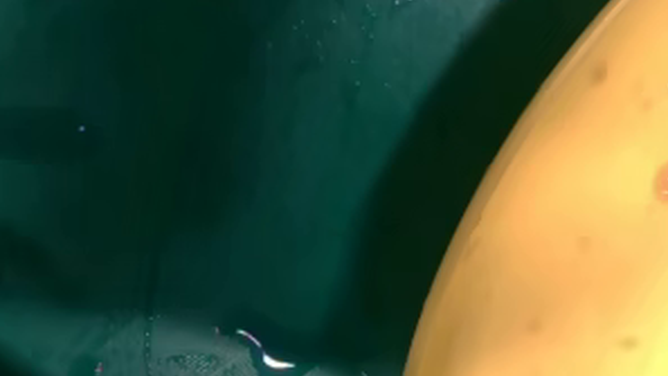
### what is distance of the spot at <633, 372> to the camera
About 10.6 cm.

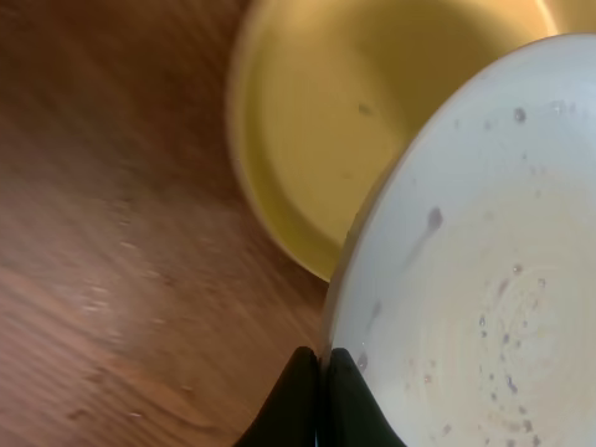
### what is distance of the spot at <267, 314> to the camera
About 23.6 cm.

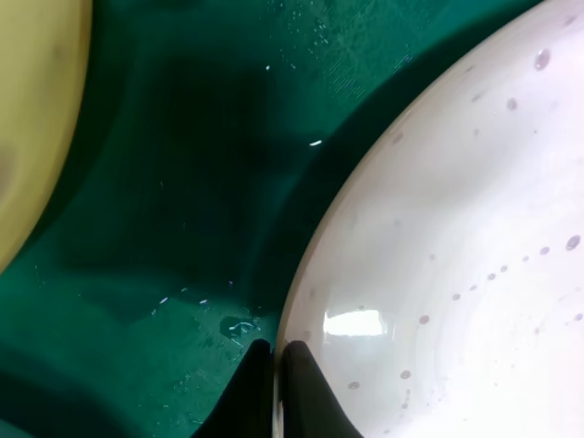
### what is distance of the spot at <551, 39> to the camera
About 9.0 cm.

